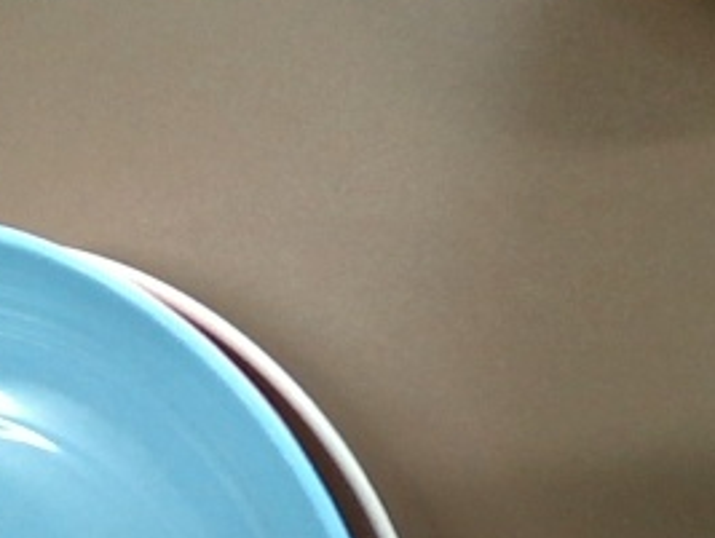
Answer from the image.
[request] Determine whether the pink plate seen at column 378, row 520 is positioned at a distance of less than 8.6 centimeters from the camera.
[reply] No
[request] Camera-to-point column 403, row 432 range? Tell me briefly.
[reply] Roughly 21.9 centimeters.
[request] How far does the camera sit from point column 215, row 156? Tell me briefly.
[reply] Maybe 23.1 centimeters.
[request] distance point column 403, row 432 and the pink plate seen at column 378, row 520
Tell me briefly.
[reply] Looks like 2.3 centimeters.
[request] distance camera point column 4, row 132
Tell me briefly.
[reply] Somewhere near 24.1 centimeters.
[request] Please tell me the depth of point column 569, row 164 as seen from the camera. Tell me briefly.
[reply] It's about 21.8 centimeters away.
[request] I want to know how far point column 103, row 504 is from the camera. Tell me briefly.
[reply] Its depth is about 20.9 centimeters.
